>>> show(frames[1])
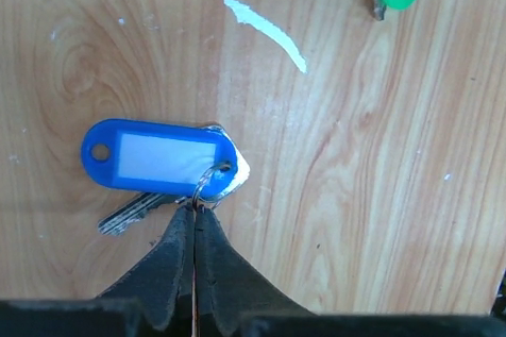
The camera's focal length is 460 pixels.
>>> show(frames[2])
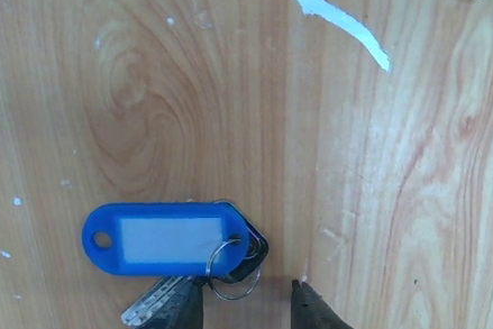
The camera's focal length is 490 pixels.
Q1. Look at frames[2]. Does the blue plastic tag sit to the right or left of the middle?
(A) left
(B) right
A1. (A)

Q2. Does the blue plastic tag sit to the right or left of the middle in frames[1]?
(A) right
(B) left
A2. (B)

